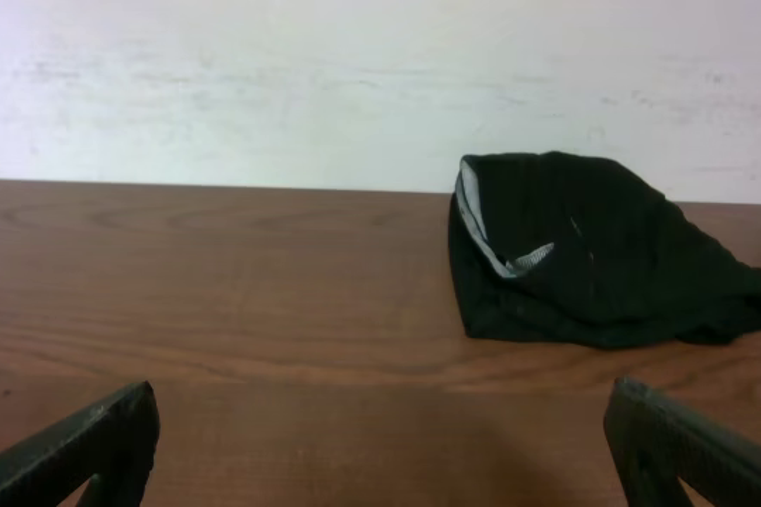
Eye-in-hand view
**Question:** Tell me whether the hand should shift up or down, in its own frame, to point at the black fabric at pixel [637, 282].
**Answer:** down

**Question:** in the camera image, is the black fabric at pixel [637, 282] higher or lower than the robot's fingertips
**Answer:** higher

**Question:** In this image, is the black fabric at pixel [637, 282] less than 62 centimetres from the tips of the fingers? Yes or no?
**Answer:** yes

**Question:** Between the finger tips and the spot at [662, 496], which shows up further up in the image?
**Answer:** the finger tips

